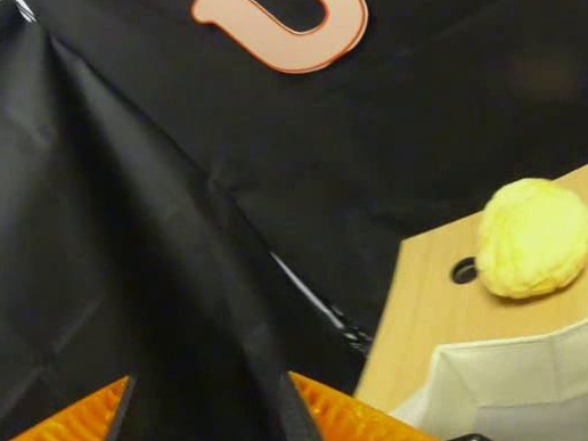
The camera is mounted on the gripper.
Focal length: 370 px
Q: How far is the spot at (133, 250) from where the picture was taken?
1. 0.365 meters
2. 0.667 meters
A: 2.
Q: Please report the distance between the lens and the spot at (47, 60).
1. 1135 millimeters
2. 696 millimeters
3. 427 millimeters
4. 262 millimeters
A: 2.
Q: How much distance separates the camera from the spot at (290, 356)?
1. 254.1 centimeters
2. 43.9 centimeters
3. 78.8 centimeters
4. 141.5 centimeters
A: 3.
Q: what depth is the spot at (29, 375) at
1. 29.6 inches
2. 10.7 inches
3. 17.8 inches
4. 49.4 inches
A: 3.
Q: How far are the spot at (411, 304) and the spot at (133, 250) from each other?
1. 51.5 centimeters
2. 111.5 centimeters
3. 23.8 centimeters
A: 1.
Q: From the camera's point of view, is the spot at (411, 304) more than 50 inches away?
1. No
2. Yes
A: 1.
